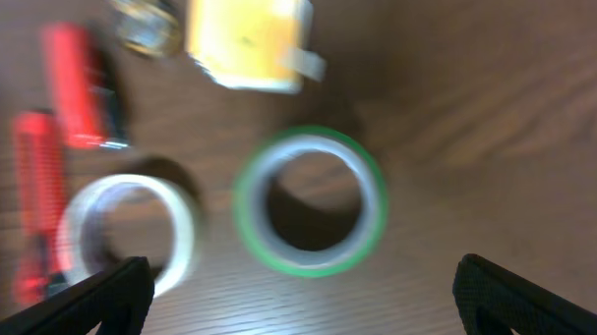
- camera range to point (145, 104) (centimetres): 25.5
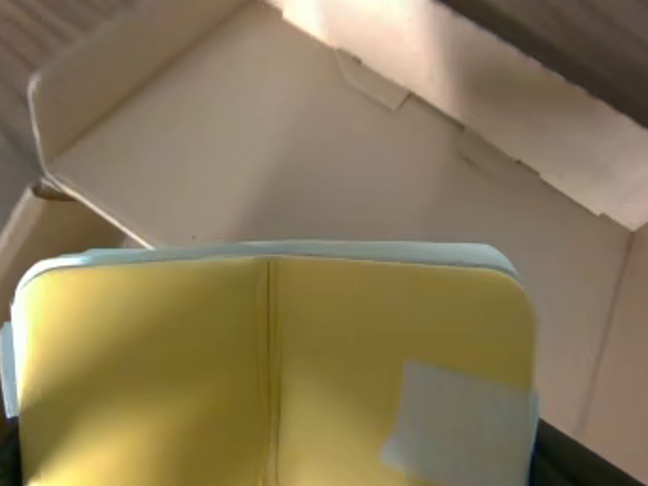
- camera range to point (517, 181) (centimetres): 26.1
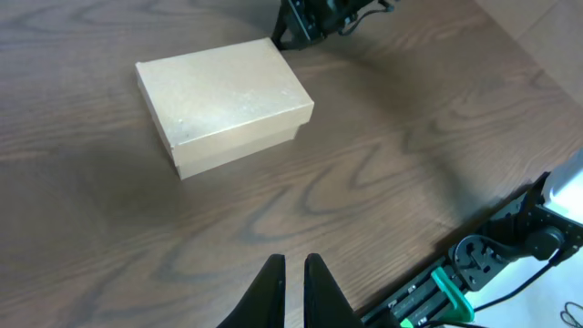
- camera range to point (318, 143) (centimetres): 50.9
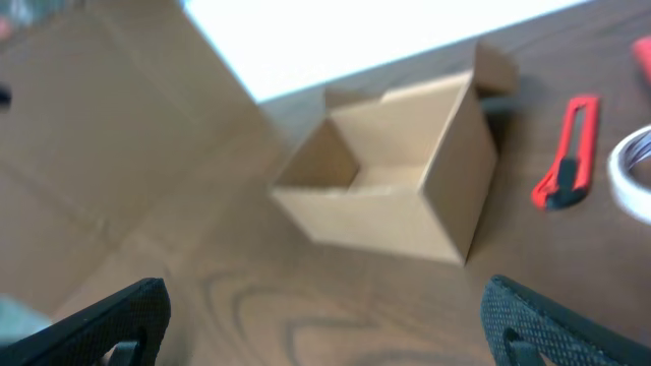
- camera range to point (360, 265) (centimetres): 34.9
